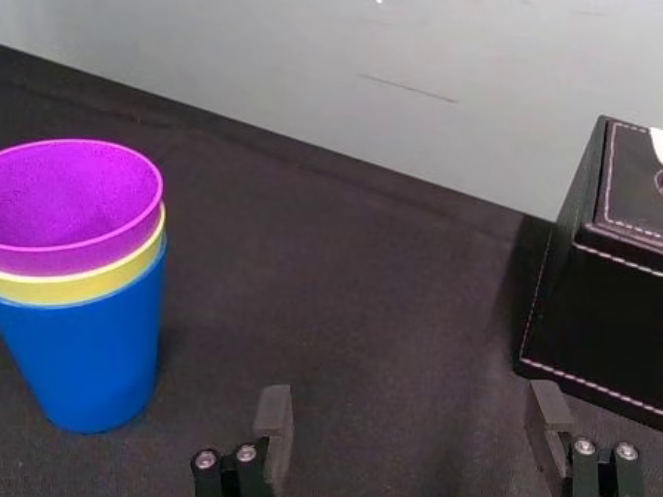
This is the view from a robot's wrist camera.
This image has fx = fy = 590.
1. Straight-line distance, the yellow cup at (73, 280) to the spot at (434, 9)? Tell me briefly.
The yellow cup at (73, 280) and the spot at (434, 9) sit about 523 millimetres from each other.
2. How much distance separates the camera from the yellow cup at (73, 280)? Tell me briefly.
In camera coordinates, the yellow cup at (73, 280) has a depth of 184 millimetres.
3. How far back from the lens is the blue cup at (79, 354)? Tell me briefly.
From where the picture was taken, the blue cup at (79, 354) is about 205 millimetres away.
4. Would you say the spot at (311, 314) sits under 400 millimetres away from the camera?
yes
